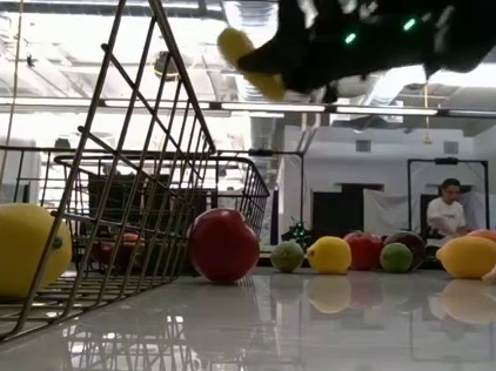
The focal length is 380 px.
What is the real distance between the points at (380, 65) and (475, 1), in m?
0.100
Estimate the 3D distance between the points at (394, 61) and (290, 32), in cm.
12.0
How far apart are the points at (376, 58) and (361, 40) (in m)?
0.024
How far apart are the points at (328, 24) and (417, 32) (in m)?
0.093
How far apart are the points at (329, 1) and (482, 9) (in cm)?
14.9
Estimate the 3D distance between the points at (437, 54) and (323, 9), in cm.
13.0
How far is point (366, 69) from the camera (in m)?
0.418
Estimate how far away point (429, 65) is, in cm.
37.9
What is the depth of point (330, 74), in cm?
42.9
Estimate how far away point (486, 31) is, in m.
0.368
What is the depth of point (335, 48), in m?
0.409
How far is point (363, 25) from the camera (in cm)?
39.9
